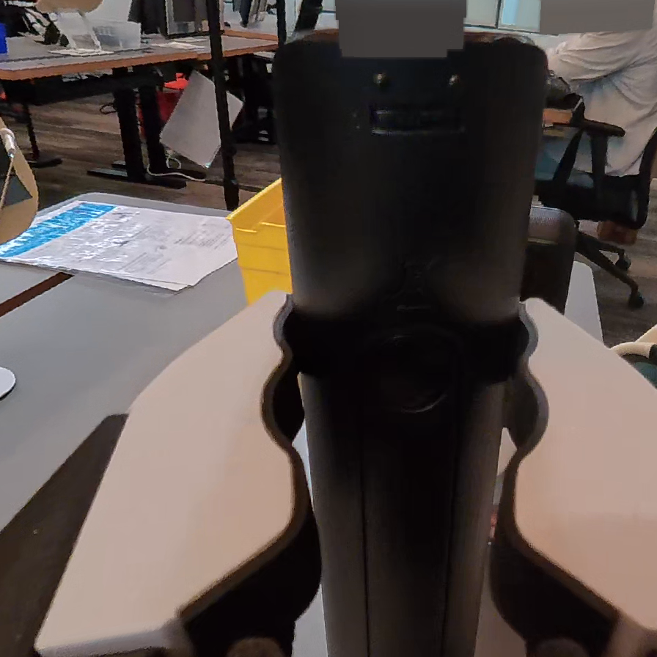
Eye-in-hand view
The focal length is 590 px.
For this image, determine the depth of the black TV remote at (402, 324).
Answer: Approximately 4.2 in.
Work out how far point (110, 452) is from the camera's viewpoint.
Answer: Close to 3.6 in.
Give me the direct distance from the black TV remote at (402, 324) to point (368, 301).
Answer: That's roughly 0.3 in.
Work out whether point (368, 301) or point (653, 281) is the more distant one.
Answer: It's point (653, 281).
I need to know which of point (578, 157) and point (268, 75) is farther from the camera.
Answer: point (268, 75)
